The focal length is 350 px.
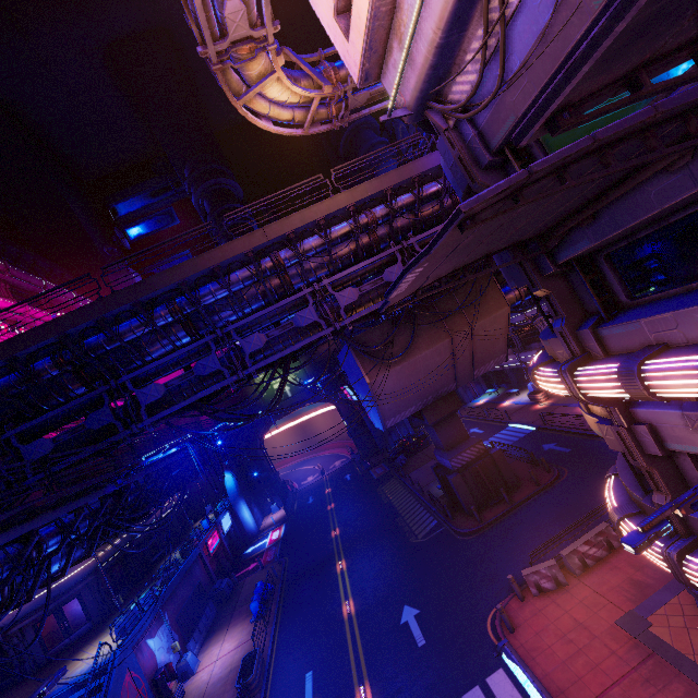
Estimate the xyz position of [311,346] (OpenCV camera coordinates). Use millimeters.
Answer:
(-1887, -137, 17500)

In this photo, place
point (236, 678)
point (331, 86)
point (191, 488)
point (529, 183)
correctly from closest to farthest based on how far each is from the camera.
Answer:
point (529, 183), point (331, 86), point (236, 678), point (191, 488)

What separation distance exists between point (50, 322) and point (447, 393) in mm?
21487

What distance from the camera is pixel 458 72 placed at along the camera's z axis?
7043 mm

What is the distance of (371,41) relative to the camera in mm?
7730

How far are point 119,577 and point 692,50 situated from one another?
41138 mm

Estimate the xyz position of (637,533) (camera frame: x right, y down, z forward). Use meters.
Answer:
(4.29, 2.75, 5.19)

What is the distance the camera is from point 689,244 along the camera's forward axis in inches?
241

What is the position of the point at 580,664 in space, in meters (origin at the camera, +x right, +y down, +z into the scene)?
(7.50, 10.21, 11.29)

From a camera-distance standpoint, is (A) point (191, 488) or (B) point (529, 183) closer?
(B) point (529, 183)

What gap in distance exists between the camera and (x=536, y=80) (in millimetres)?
6453

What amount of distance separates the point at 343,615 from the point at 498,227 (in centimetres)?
2267

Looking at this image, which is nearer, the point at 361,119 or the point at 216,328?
the point at 216,328

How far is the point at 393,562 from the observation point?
22.5 metres

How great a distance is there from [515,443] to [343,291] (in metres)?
22.5

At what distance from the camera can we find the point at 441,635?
603 inches

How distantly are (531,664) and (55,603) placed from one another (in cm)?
2944

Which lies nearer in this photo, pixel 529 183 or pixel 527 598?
pixel 529 183

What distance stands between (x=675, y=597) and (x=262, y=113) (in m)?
24.7

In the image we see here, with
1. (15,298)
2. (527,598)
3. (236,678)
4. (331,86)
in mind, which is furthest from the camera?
(15,298)

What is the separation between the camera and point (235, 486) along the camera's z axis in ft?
141

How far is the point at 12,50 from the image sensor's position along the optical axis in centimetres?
4444

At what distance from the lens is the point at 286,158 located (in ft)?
236
